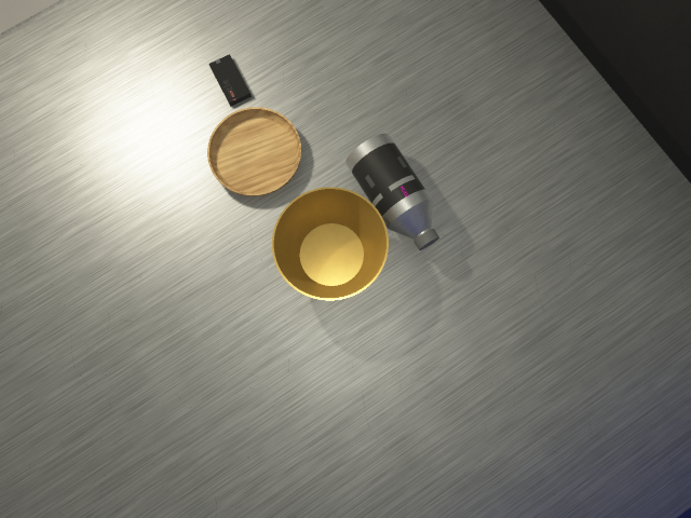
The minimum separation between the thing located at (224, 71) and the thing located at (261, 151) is 21 mm.
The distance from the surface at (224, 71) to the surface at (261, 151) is 127 mm.
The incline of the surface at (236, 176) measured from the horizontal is 0°.
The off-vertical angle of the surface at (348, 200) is 18°.
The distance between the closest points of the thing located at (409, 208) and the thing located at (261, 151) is 61 mm.
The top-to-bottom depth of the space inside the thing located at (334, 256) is 63 mm.
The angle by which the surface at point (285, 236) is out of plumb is 23°.
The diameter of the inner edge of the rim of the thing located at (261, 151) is 119 mm.
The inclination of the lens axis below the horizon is 78°.
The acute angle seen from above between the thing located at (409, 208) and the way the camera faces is 29°.
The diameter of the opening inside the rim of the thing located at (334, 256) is 135 mm.
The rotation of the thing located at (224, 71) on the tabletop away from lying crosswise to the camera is 63°.
